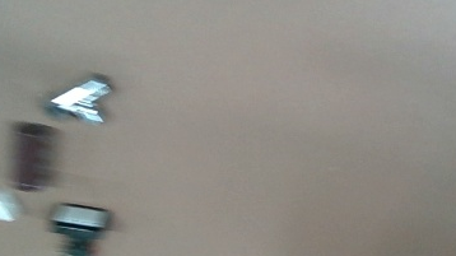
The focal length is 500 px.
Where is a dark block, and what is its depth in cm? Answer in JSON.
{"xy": [32, 156], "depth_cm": 46.4}
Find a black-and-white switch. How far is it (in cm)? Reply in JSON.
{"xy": [79, 224], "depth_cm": 48.9}
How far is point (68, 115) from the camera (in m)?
0.468
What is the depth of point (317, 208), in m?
0.548
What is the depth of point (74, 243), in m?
0.511
